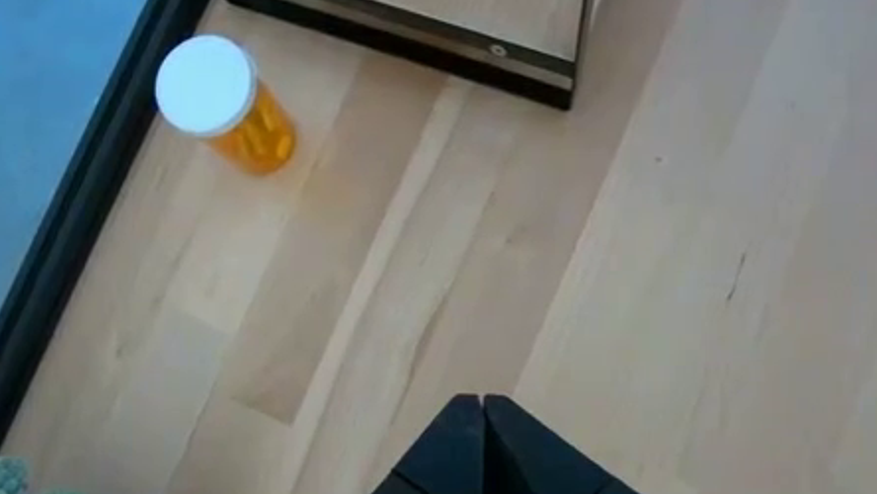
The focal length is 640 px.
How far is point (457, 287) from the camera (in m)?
0.32
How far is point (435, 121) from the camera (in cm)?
32.9
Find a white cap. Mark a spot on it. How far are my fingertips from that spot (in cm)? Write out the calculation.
Where the fingertips would meet: at (481, 427), depth ~ 11.0 cm
White cap: at (208, 82), depth ~ 27.9 cm
Ahead = object depth - fingertip depth = 27.9 - 11.0 = 16.9 cm
Right of the fingertips ~ -10.4 cm
Down from the fingertips ~ -12.1 cm
Straight-line distance = sqrt(ahead**2 + right**2 + down**2) = sqrt(16.9**2 + (-10.4)**2 + (-12.1)**2) = 23.2 cm
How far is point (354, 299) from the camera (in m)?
0.33
